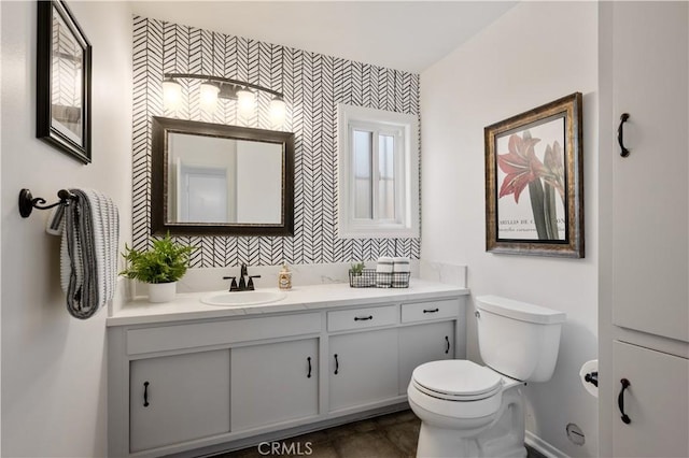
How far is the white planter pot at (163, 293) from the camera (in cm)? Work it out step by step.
Endpoints: (148, 292), (176, 292)
Physical span ≈ 15.3 cm
Apparent span = 176 - 148 = 28 px
Focal length ≈ 350 px
Depth = focal length * physical span / apparent span = 350 * 15.3 / 28 = 191.2 cm
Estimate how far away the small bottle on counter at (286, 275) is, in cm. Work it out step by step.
Endpoints: (284, 263), (284, 290)
Physical span ≈ 18.0 cm
Apparent span = 290 - 263 = 27 px
Depth = focal length * physical span / apparent span = 350 * 18.0 / 27 = 233.3 cm
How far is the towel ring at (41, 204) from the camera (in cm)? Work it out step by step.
Endpoints: (18, 199), (78, 199)
Physical span ≈ 14.2 cm
Apparent span = 78 - 18 = 60 px
Depth = focal length * physical span / apparent span = 350 * 14.2 / 60 = 82.8 cm
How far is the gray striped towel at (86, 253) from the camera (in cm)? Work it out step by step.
Endpoints: (82, 189), (82, 319)
Physical span ≈ 36.2 cm
Apparent span = 319 - 189 = 130 px
Depth = focal length * physical span / apparent span = 350 * 36.2 / 130 = 97.5 cm
